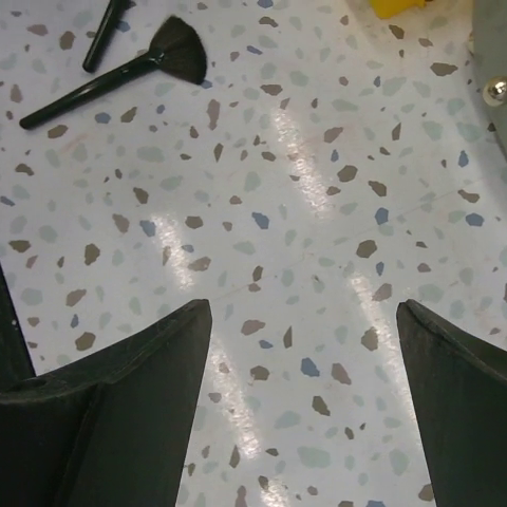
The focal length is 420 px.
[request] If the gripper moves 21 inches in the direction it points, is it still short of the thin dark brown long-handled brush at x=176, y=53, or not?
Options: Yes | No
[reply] No
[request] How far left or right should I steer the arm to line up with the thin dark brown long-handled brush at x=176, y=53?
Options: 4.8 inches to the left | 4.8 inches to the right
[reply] 4.8 inches to the left
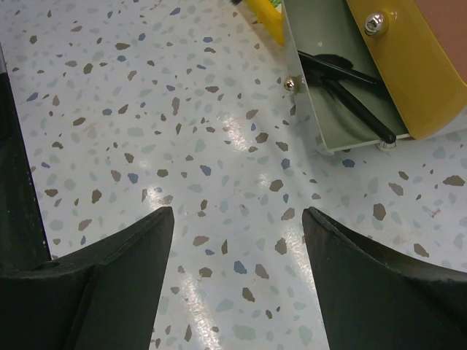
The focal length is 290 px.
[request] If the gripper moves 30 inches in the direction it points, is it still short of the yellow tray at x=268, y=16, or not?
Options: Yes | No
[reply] No
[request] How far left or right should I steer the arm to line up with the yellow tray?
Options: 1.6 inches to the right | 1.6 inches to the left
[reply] 1.6 inches to the right
